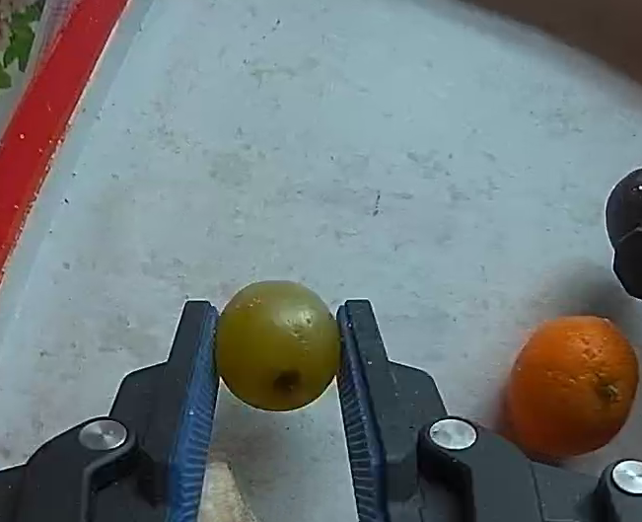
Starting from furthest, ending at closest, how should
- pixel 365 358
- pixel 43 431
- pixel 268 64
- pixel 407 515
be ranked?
pixel 268 64
pixel 43 431
pixel 365 358
pixel 407 515

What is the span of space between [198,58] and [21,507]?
0.416 ft

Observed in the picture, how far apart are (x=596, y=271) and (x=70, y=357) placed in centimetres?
14.6

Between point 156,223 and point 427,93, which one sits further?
point 427,93

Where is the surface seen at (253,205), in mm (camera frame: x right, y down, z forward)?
(-17, -14, 152)

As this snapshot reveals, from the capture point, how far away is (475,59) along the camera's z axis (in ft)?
0.571

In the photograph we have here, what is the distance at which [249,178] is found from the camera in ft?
0.503

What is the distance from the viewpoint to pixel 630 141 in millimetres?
180

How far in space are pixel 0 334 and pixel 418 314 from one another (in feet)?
0.341

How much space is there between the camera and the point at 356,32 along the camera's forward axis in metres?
0.168

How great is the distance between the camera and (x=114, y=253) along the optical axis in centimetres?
14.2

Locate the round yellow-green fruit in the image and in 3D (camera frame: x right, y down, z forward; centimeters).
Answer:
(278,346), at (-0.8, 1.6, 10.9)

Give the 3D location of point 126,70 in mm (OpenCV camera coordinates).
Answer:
(-52, -51, 152)

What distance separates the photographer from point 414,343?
0.502 feet

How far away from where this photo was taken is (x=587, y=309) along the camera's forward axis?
165 millimetres

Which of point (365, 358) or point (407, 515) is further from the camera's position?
point (365, 358)

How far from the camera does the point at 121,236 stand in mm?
144

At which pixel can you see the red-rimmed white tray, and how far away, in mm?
(69, 78), 129 mm

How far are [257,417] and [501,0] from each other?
0.148 m

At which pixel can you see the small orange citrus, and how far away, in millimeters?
(574, 384), 130 millimeters
